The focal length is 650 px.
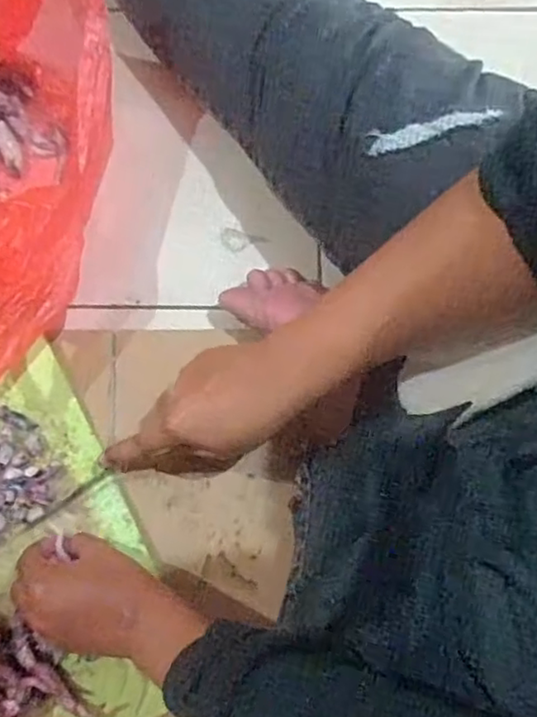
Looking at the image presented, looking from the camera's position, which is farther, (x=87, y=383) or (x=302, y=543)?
(x=87, y=383)

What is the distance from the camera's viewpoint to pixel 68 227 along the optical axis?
499 mm

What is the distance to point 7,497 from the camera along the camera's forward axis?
0.51 meters

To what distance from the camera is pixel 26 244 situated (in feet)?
1.62

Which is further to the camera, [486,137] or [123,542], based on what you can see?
[123,542]

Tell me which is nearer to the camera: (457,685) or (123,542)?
(457,685)

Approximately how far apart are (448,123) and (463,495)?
0.24m

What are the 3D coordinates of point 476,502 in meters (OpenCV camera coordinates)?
(0.124, 0.089, 0.402)

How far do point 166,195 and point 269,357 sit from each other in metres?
0.26

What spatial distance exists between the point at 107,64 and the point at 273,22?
5.26 inches

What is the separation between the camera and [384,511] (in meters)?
0.44

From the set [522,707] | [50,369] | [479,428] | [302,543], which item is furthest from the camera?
[50,369]

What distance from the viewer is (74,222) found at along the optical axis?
1.645 ft

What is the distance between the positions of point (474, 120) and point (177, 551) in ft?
1.24

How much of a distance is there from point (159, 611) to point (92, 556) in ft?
0.23

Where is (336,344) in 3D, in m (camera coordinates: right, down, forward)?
(0.041, -0.007, 0.413)

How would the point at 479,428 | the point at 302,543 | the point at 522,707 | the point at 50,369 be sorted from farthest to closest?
the point at 50,369 > the point at 302,543 > the point at 479,428 > the point at 522,707

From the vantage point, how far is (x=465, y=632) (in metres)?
0.37

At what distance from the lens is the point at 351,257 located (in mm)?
514

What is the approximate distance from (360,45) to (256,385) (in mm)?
251

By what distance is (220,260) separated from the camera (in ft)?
1.98

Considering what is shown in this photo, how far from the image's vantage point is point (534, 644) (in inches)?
13.64

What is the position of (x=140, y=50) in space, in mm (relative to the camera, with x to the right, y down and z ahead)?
(-124, -289, 632)
